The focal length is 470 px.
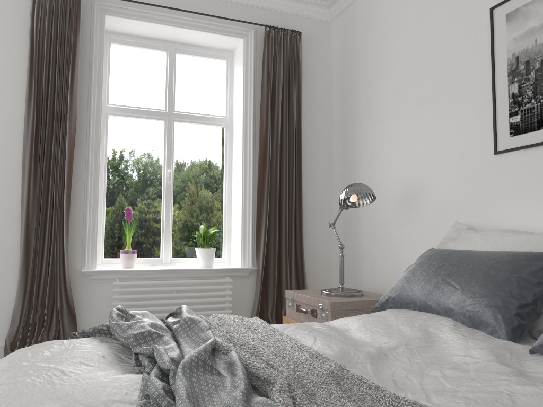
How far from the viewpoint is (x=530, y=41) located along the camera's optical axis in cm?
234

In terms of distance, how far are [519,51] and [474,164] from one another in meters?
0.62

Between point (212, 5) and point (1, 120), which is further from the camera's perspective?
point (212, 5)

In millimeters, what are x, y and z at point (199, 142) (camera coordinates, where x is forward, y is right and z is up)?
(4133, -632, 534)

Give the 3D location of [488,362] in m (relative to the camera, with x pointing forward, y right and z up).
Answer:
(1.39, 0.64, -0.47)

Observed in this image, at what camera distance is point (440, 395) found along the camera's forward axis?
1074 millimetres

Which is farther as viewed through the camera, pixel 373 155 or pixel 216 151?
pixel 216 151

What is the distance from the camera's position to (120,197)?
12.6ft

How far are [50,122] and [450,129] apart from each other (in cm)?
269

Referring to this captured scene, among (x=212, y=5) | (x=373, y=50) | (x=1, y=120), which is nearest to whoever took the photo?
(x=1, y=120)

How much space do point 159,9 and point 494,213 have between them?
2.88 metres

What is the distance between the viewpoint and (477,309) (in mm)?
1722

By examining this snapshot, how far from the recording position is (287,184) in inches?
153

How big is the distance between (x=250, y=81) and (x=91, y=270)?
1.96m

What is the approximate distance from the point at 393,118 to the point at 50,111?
7.98 ft

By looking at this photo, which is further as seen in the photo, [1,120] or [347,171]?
[347,171]

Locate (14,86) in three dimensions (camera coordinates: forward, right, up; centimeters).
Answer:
(330, -180, 82)

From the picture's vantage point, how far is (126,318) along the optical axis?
5.88 ft

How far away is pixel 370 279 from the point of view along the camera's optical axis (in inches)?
140

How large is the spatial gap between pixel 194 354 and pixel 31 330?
8.13 feet

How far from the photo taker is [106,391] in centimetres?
114

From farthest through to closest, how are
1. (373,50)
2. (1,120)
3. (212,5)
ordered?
1. (212,5)
2. (373,50)
3. (1,120)

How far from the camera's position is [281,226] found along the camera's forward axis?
389 centimetres
